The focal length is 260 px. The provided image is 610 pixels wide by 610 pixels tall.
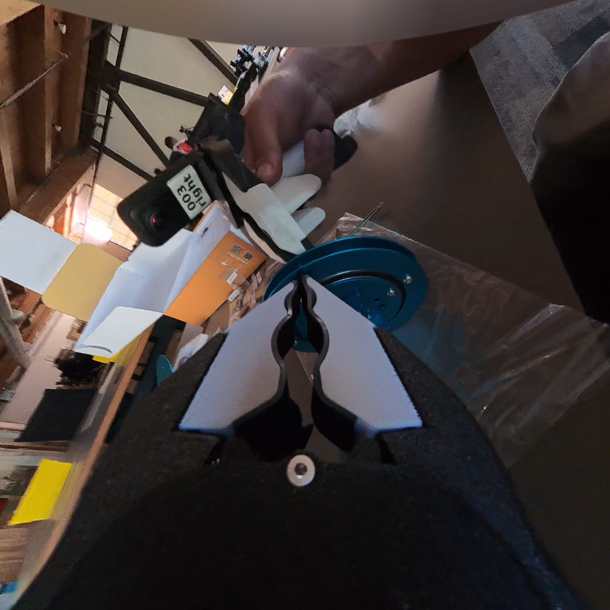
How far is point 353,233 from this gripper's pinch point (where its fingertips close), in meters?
0.192

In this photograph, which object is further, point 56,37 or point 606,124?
point 56,37

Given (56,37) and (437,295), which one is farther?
(56,37)

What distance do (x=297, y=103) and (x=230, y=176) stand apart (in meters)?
0.104

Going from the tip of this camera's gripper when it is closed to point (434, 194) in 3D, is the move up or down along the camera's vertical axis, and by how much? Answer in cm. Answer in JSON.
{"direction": "up", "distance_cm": 9.4}

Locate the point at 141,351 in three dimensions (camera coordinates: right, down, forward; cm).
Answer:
(-73.7, 21.1, 115.4)

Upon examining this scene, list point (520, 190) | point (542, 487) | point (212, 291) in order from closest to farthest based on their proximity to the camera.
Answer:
point (542, 487)
point (520, 190)
point (212, 291)

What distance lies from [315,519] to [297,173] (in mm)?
241

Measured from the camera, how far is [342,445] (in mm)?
76

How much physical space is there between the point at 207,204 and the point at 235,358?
0.225 m

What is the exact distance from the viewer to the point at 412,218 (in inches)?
10.20

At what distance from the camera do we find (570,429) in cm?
12.7

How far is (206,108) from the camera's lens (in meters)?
1.840

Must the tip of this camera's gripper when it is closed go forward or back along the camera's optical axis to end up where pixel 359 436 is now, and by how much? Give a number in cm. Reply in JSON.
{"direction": "back", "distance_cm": 8.6}

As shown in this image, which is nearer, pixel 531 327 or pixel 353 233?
pixel 531 327

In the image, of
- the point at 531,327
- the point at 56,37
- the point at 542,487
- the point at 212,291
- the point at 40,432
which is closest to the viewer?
the point at 542,487

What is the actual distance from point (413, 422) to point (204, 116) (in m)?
2.363

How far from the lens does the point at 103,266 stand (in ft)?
3.943

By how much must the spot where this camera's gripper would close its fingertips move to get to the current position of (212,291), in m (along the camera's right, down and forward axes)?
(-0.194, -0.014, 0.383)

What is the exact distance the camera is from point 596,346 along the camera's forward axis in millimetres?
132

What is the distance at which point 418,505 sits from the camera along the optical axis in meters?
0.047

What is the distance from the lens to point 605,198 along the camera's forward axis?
24.4 centimetres

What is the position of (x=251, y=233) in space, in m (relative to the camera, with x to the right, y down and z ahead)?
(-0.048, -0.063, 0.226)

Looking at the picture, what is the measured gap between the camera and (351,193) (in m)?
0.365

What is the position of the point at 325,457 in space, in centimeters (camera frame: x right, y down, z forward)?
(1.7, 13.1, 22.0)

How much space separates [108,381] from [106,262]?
0.616 meters

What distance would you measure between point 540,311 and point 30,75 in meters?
6.494
